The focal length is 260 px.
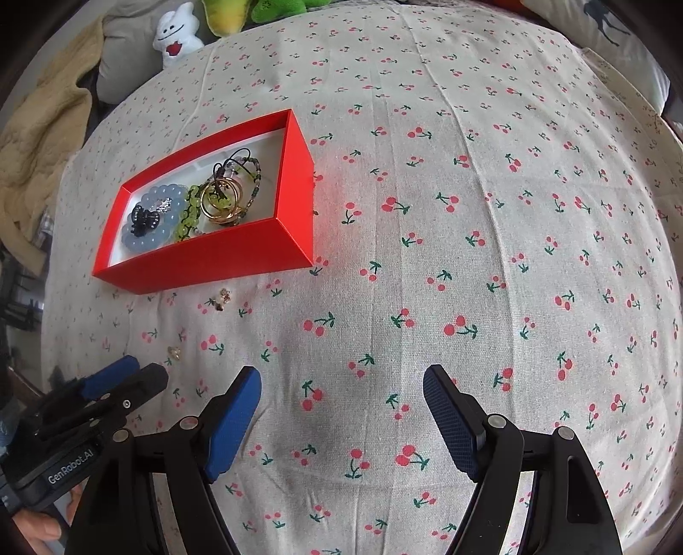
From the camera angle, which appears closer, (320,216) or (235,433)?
(235,433)

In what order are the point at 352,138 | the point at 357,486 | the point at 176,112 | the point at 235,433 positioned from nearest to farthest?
the point at 235,433 → the point at 357,486 → the point at 352,138 → the point at 176,112

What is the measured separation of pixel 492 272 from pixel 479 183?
0.066m

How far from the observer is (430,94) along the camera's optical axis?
0.599 ft

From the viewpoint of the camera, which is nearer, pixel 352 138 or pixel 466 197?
pixel 466 197

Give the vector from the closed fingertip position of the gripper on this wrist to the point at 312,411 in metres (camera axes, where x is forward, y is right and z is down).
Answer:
(0.010, -0.018, 0.026)

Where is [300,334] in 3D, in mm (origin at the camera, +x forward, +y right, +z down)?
(152, -25, 20)

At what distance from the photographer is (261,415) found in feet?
0.476

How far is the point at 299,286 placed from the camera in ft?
0.525

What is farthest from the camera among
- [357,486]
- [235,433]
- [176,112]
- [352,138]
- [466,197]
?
[176,112]

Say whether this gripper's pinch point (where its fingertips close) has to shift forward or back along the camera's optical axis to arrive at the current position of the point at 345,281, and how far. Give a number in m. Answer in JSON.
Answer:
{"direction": "forward", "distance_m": 0.024}

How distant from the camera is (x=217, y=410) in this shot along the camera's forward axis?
0.078 meters

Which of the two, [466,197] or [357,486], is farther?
[466,197]

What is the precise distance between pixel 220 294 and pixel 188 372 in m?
0.063

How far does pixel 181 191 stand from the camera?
15.6 centimetres

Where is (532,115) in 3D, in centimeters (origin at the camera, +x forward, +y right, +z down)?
(15.9, 18.6, -18.2)

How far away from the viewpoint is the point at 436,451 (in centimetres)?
11.7

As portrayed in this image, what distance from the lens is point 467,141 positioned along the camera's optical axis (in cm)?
16.2

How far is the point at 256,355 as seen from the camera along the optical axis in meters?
0.157

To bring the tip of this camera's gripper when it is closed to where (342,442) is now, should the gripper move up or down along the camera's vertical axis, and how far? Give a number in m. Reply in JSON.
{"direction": "down", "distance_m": 0.041}

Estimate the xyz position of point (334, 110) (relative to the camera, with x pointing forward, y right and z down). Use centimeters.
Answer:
(18.7, -0.7, -16.6)

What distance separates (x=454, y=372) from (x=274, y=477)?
0.122m

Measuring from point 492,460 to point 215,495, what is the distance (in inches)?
6.82

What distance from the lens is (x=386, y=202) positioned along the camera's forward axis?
6.43 inches

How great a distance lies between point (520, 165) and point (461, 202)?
0.073 meters

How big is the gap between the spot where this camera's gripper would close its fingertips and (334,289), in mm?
49

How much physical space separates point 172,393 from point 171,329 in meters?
0.050
